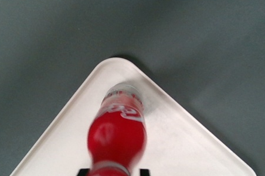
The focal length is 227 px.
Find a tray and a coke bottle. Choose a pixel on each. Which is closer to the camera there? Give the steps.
Tray: at (193, 157), depth ~ 30.0 cm
Coke bottle: at (116, 133), depth ~ 16.5 cm
Comparison: 16.5 < 30.0
Closer: coke bottle
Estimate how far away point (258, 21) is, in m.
0.257
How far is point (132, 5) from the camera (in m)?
0.269
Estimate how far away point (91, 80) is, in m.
0.294
